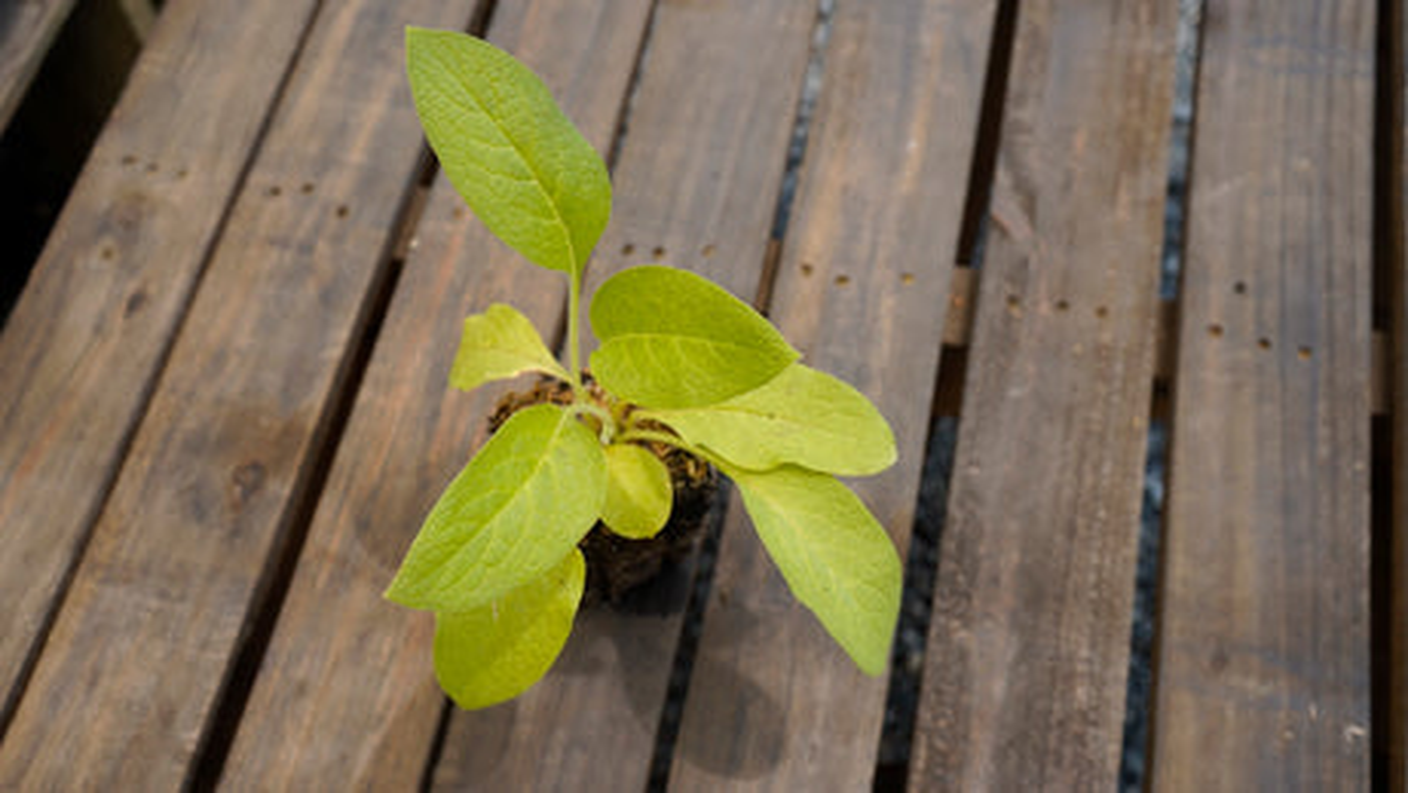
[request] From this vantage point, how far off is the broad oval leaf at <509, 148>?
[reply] 15.0 inches.
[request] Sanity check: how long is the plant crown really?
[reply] 7.1 inches.
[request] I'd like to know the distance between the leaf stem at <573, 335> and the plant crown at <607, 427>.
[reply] 0.9 inches.
